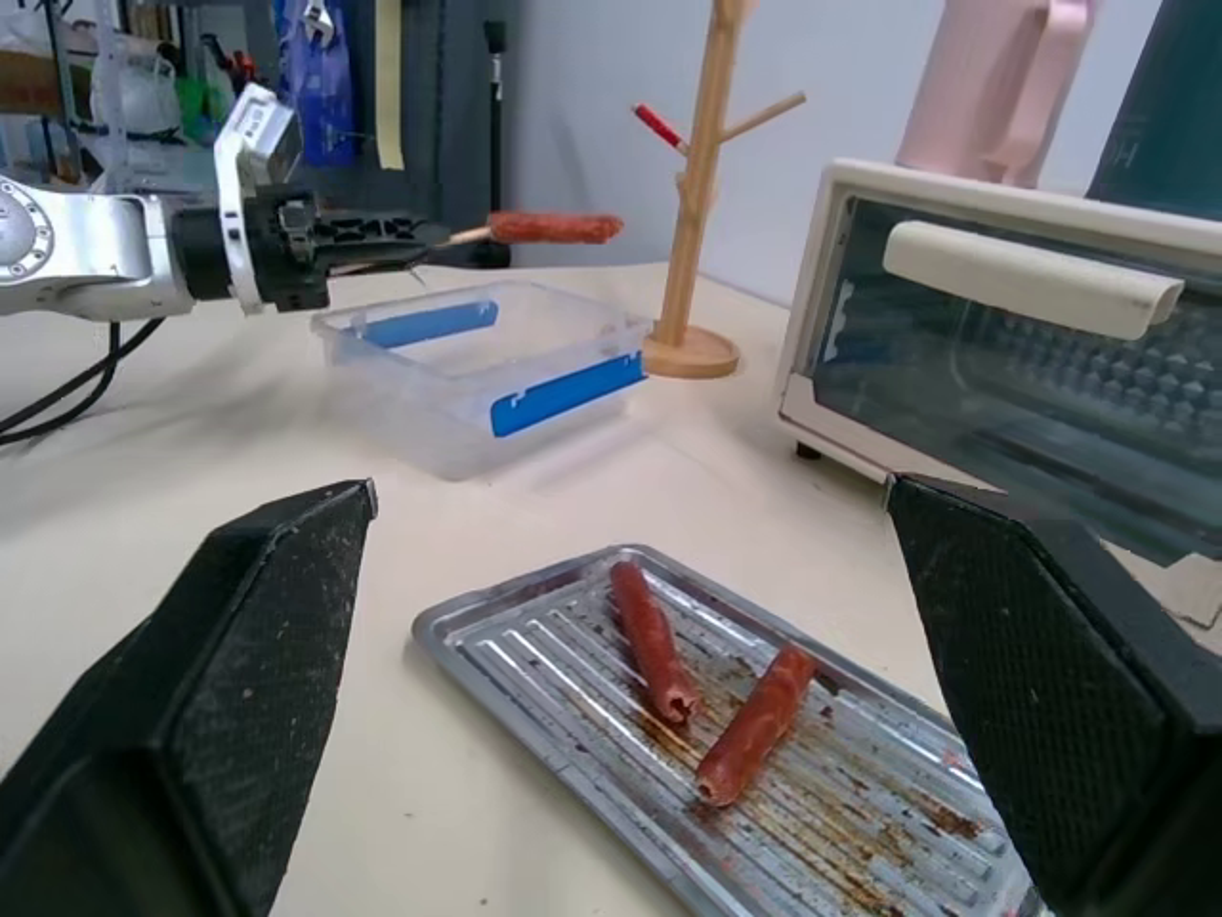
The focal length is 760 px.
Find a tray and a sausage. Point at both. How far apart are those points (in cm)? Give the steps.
Tray: pixel (867, 816), depth ≈ 23.2 cm
Sausage: pixel (760, 721), depth ≈ 24.9 cm
Offset across the image ≈ 3.9 cm
Depth offset = 24.9 - 23.2 = 1.7 cm
Total distance = sqrt(offset across the image^2 + depth offset^2) = sqrt(3.9^2 + 1.7^2) = 4.3 cm
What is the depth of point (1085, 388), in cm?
37.1
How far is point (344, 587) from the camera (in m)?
0.092
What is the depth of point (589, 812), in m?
0.225
